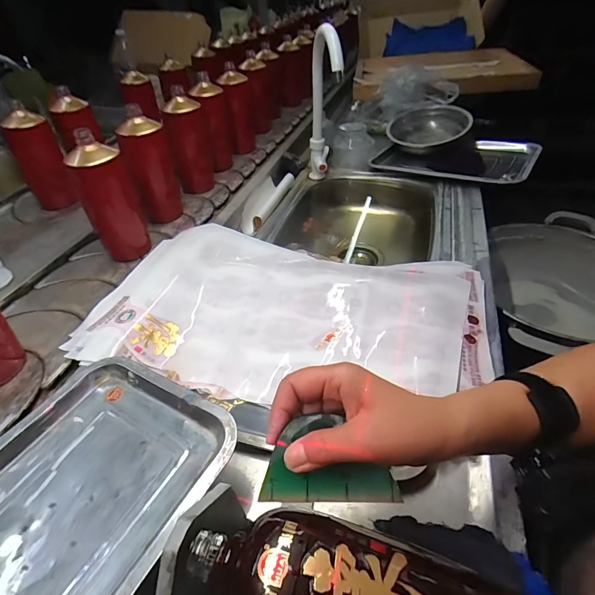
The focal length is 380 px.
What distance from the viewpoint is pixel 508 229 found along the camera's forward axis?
817 millimetres

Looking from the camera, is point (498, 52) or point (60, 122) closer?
point (60, 122)

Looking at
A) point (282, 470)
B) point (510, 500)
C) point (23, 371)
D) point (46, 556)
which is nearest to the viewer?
point (282, 470)

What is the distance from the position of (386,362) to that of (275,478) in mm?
256

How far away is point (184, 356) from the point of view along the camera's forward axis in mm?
512

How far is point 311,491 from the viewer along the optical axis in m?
0.25

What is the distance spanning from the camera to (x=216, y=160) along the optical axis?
2.923ft

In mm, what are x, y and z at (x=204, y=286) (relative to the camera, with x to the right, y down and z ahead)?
(-147, -17, 596)

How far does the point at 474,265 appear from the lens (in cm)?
61.3

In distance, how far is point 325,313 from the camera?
1.799 ft

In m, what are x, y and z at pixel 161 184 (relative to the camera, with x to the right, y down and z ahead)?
(-0.262, -0.217, 0.726)

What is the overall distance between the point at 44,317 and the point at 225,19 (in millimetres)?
2106

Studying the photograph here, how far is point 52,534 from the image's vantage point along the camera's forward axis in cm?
31.3

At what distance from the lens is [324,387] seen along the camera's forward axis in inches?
10.34

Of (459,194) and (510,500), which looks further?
(459,194)

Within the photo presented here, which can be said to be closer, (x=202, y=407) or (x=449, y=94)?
(x=202, y=407)

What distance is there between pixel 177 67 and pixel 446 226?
87.0 cm

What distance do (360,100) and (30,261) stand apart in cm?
97.0

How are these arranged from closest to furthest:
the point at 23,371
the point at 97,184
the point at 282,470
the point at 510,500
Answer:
the point at 282,470
the point at 510,500
the point at 23,371
the point at 97,184

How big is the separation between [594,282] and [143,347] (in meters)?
0.84

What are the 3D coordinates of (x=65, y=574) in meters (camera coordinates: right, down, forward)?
(-0.178, 0.213, 0.290)

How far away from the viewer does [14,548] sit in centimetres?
30.6

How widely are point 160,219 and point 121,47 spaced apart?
0.95 m
